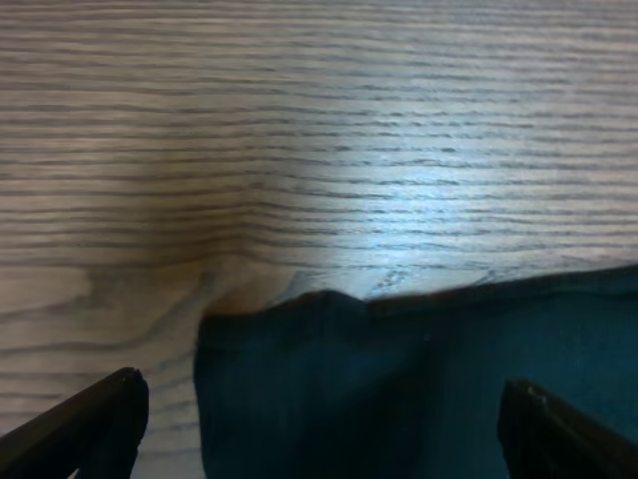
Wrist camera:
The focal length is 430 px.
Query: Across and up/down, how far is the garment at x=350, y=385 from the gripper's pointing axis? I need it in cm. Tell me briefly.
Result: Shift 0.9 centimetres right and 3.5 centimetres down.
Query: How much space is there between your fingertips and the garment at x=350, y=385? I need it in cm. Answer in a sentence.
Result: The garment is located 5.2 centimetres from the end effector's fingertips.
